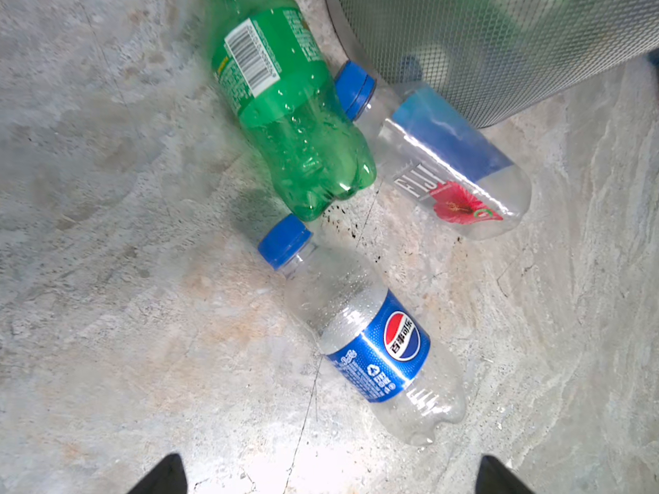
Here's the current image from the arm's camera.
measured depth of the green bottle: 0.185 m.
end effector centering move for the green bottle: Left by 0.029 m, up by 0.091 m.
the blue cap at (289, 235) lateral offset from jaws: Left by 0.021 m.
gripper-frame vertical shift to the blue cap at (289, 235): Up by 0.011 m.
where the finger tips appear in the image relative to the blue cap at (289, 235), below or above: Below.
